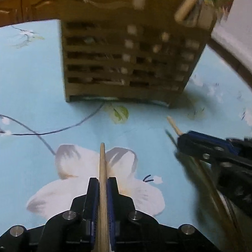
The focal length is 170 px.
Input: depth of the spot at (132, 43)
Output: around 14.8cm
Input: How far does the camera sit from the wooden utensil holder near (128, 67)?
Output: around 16.9cm
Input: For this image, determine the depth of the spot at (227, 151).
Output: around 11.8cm
